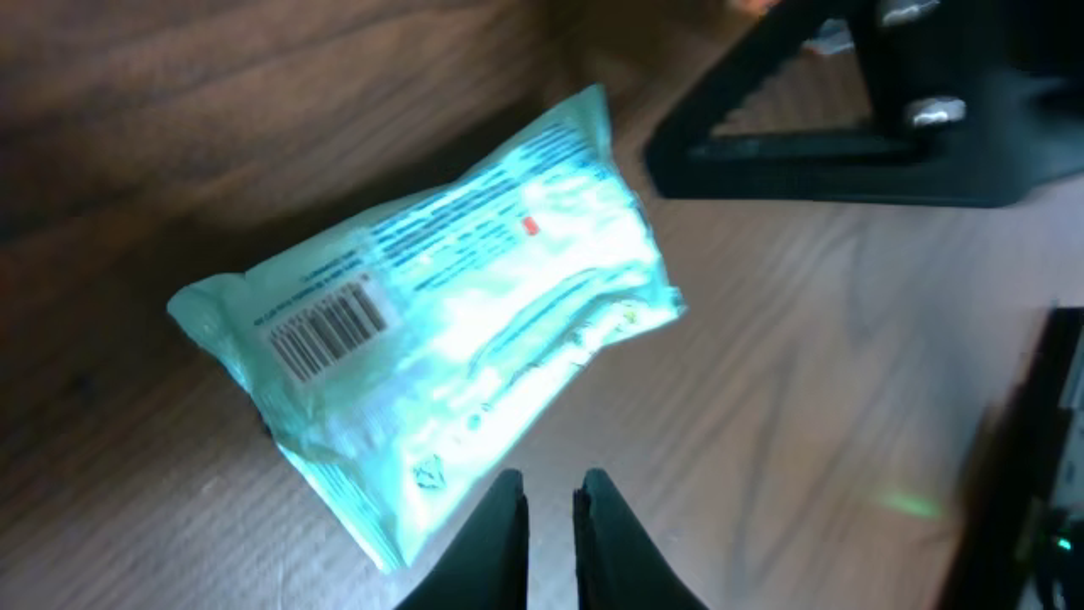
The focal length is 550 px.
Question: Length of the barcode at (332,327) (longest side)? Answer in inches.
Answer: 0.9 in

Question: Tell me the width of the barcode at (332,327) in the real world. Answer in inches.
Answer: 0.5 in

